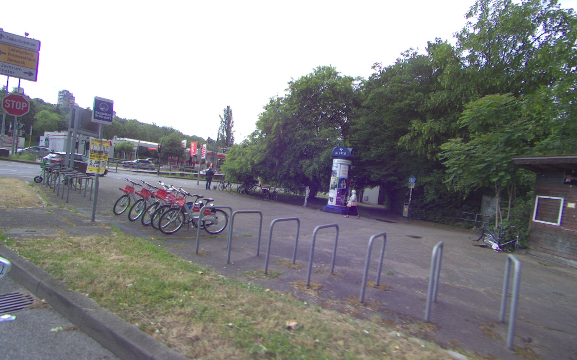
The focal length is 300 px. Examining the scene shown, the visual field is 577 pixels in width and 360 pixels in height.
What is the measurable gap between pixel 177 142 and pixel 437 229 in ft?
181

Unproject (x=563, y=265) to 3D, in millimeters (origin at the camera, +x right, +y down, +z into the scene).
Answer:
(7385, 2020, 7992)

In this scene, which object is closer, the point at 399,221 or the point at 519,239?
the point at 519,239

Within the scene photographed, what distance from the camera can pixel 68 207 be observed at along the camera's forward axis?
9.30 meters

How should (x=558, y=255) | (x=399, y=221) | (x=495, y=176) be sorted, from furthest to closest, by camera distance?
(x=399, y=221)
(x=495, y=176)
(x=558, y=255)

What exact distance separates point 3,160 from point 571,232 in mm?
35095

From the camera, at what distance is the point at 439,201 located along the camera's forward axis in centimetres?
1864

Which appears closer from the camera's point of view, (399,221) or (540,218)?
(540,218)

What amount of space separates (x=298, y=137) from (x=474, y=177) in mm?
13246

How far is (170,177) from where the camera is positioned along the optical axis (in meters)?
33.7

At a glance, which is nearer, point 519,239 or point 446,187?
point 519,239

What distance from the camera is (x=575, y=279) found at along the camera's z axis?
6727 millimetres

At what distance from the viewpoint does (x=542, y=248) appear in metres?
8.72

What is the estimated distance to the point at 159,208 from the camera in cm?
732

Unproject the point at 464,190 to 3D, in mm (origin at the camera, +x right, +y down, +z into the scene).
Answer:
(10638, 142, 18050)

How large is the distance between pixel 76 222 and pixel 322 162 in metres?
15.4

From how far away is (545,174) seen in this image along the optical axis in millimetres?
8914

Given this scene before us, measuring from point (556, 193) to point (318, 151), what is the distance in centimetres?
1402

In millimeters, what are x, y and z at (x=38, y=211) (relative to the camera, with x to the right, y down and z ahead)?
(-6827, 627, 8040)

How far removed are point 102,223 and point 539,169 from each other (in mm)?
12529

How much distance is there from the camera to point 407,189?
66.7 ft

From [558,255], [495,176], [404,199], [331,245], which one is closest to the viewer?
[331,245]

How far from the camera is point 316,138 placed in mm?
21242
